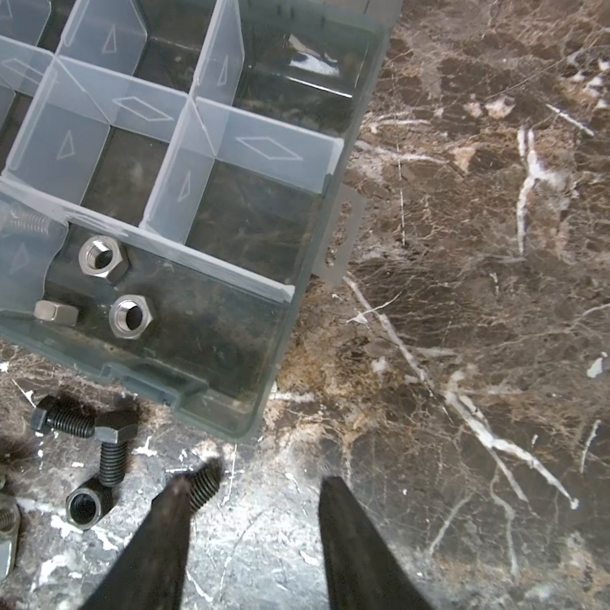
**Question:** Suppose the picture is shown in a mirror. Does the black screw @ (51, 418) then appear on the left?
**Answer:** no

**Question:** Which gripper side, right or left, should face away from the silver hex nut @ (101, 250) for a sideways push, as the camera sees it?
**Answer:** right

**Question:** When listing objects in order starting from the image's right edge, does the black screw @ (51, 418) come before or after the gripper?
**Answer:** after

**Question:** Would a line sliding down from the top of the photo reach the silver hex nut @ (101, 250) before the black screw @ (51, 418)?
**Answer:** yes

